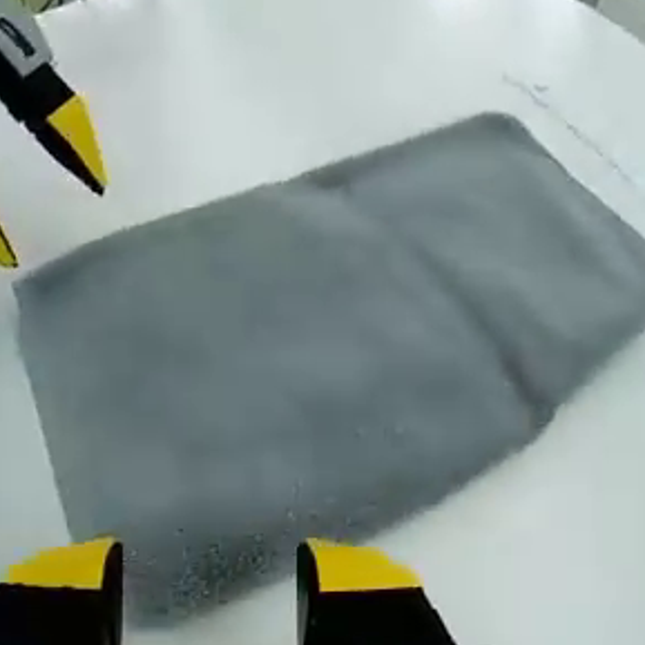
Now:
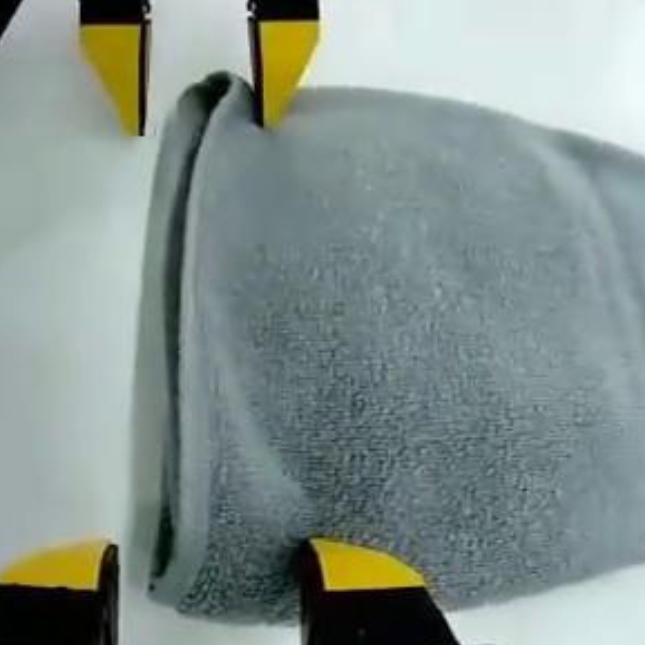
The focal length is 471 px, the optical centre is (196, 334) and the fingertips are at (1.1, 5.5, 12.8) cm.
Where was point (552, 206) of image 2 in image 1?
[315, 242]
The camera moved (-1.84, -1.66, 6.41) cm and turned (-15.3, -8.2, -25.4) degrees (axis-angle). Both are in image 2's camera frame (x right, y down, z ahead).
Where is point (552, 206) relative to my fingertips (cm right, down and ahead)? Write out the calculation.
Match in image 1: (315, 242)
Lens distortion: too large to triangulate
Depth by eye: about 13.6 cm
Right of the camera: about 13.5 cm
Down from the camera: about -4.8 cm
From the fingertips = (right, down, depth) - fingertips = (13.5, -4.8, 13.6) - (1.1, 5.5, 12.8) = (12.4, -10.3, 0.8) cm
Is that point where the fingertips would close? no
